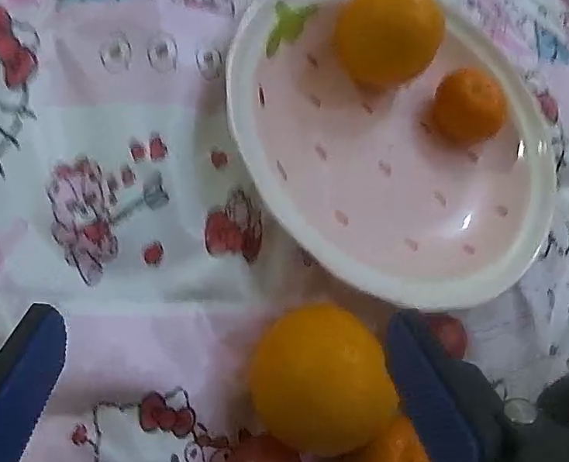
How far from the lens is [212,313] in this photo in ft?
0.65

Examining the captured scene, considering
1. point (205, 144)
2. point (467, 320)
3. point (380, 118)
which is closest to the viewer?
point (205, 144)

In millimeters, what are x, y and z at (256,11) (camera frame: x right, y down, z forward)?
(-12, -111, 224)

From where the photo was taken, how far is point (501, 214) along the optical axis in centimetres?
25.3

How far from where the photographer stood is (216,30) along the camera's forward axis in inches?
8.91

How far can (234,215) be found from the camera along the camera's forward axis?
0.21 m

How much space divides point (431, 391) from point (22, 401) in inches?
3.27

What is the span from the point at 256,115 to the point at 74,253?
0.10m

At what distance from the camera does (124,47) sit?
20.5 centimetres

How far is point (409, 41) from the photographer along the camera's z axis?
224 mm

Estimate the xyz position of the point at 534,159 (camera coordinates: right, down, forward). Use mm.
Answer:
(153, -39, 260)

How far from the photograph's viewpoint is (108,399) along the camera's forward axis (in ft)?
0.56

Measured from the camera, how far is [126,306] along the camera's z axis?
184 millimetres

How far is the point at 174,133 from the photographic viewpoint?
0.20m

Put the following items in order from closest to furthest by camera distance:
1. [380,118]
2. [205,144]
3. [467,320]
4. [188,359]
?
[188,359] → [205,144] → [467,320] → [380,118]

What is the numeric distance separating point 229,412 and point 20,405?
11.9cm

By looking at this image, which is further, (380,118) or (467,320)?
(380,118)

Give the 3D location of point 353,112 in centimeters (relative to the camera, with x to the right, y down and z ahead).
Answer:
(3.8, -6.4, 25.4)

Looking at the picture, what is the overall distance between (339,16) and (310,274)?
148 mm

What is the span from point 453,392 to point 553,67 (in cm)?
31.6

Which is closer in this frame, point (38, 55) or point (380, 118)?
point (38, 55)

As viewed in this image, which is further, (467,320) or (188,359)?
(467,320)

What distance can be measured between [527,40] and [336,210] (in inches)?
8.58
